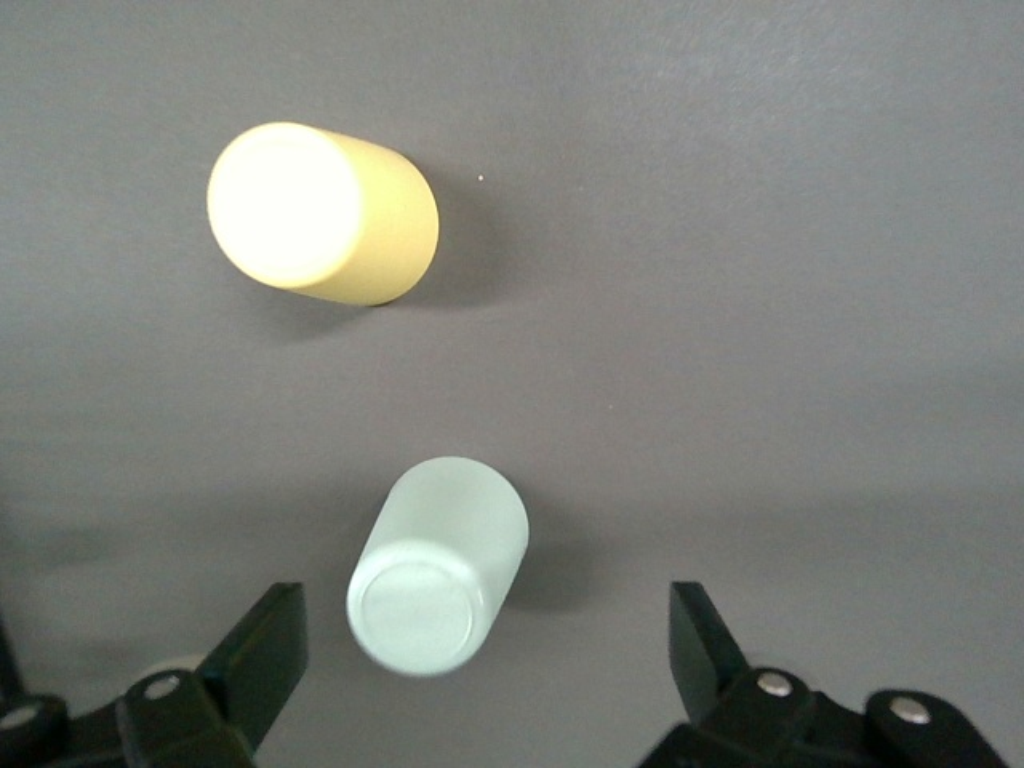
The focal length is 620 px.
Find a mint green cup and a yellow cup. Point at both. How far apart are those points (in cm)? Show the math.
Mint green cup: at (437, 562), depth ≈ 21.8 cm
Yellow cup: at (320, 212), depth ≈ 21.2 cm
Gap in the image plane ≈ 12.8 cm
Depth gap = 21.8 − 21.2 = 0.6 cm
Total distance = √(gap in the image plane² + depth gap²) = √(12.8² + 0.6²) = 12.8 cm
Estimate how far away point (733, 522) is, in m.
0.31
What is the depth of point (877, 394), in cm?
29.4
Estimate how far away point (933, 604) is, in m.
0.31
